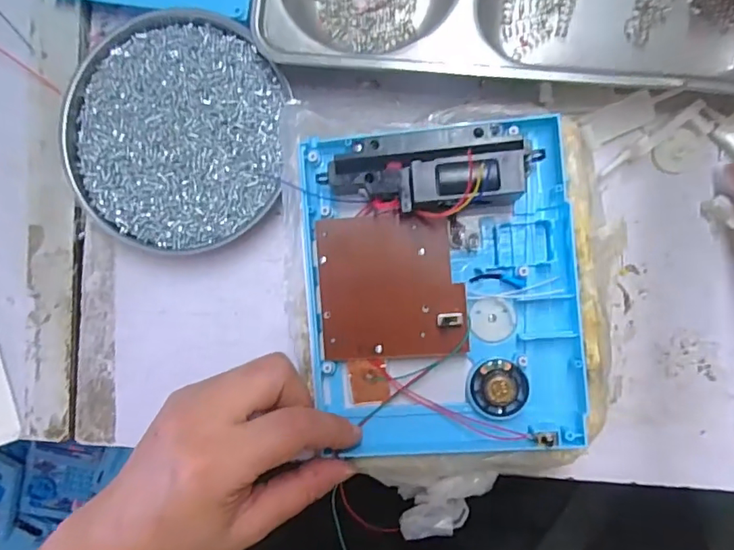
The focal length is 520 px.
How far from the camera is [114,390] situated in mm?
328

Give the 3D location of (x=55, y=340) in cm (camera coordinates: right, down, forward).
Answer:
(-19.4, 4.1, 32.7)

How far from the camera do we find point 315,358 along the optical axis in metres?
0.27

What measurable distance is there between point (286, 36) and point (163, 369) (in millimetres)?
209

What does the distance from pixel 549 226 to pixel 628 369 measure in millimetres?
98

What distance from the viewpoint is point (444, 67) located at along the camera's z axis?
275 millimetres

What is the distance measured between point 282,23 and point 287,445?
0.21m

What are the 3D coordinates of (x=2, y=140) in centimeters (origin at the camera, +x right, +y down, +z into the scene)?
(-22.9, -8.4, 32.9)

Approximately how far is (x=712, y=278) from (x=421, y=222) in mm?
165

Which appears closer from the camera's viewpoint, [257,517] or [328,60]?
[257,517]

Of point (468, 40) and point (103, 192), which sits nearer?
point (468, 40)

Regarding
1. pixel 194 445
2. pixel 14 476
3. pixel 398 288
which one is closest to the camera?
pixel 194 445

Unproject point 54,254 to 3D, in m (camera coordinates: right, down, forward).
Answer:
(-0.193, -0.013, 0.324)

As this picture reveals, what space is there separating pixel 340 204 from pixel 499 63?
0.362 feet

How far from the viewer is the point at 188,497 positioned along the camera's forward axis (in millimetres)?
223

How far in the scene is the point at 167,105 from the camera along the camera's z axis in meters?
0.31

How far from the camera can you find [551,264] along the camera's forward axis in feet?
0.87

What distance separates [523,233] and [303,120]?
130mm

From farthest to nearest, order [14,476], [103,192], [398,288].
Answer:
[14,476] > [103,192] > [398,288]

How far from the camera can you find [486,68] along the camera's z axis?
272 millimetres

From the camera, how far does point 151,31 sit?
30.3 centimetres

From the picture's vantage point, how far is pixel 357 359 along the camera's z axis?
27.4 centimetres

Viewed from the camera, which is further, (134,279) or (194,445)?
(134,279)
